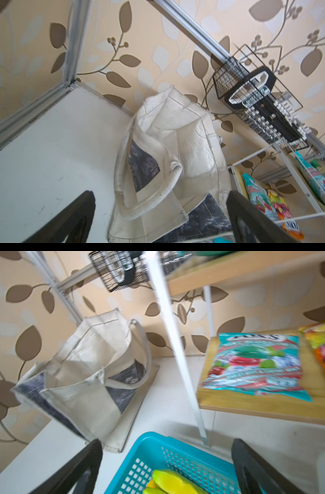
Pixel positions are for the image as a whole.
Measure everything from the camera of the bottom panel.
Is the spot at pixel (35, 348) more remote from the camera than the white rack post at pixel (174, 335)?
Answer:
Yes.
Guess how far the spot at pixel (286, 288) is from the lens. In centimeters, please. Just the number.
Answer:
35.6
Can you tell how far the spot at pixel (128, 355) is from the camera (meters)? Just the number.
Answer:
0.335
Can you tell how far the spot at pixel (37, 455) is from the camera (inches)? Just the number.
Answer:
20.1
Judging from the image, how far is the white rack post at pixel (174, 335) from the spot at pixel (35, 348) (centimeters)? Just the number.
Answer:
77.9
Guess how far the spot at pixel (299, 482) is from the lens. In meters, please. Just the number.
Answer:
0.232
